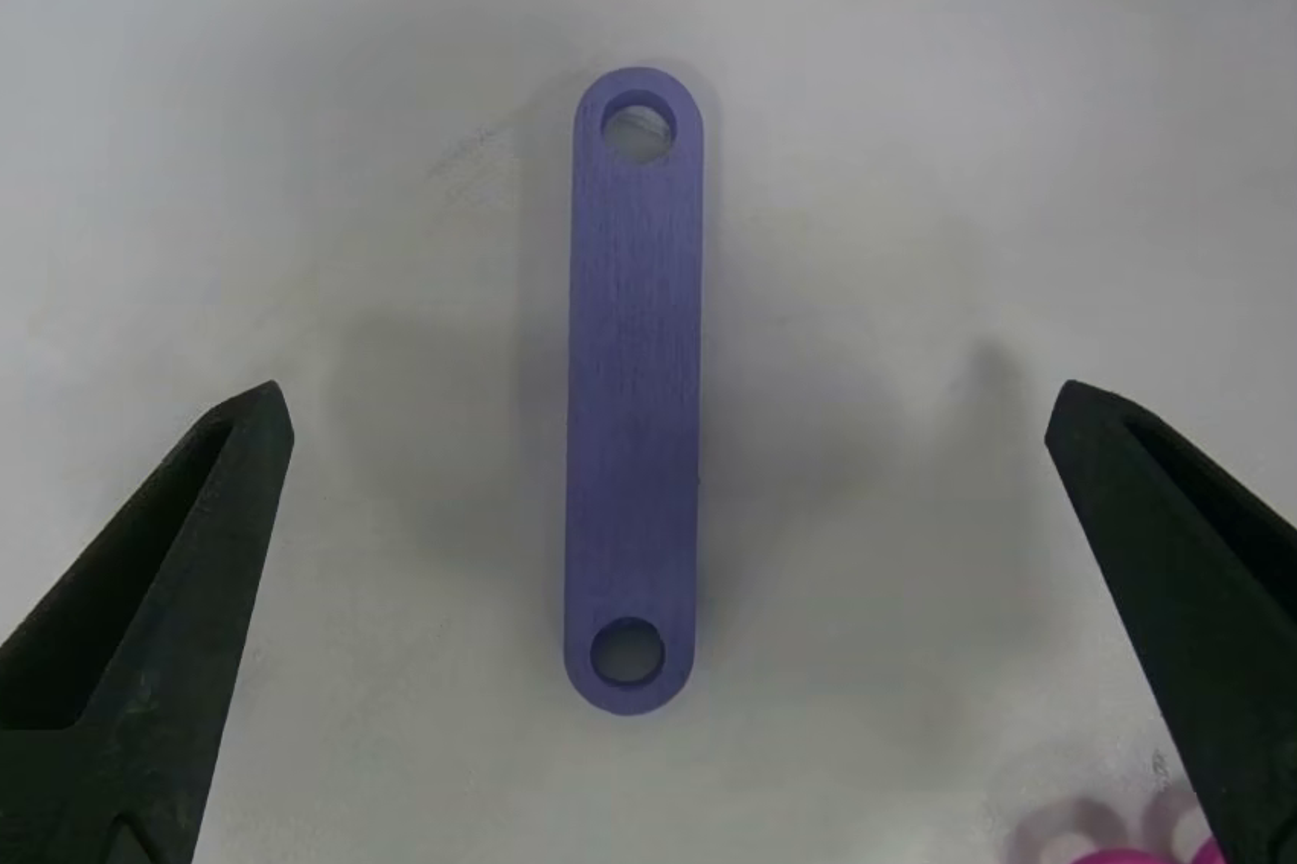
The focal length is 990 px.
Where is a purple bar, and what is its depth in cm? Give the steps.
Position in the image: (634, 387)
Endpoints: (627, 715), (641, 68)
Span in the image = sqrt((641 - 627)^2 + (715 - 68)^2) = 647 px
Real span: about 8.8 cm
Depth = focal length * real span / span in the image = 990 * 8.8 / 647 = 13.5 cm
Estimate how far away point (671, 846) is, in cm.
13.9
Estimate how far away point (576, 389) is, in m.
0.132
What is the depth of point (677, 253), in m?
0.133
